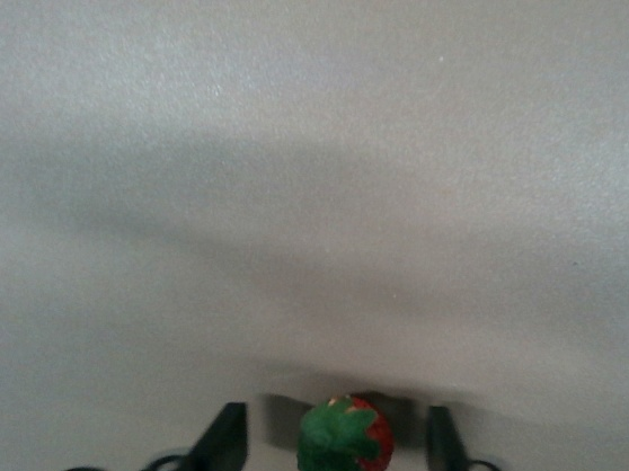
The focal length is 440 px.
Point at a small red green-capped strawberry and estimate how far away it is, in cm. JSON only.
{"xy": [346, 436], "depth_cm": 13.6}
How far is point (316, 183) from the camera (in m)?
0.142
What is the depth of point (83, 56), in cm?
14.1
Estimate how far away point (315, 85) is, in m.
0.136
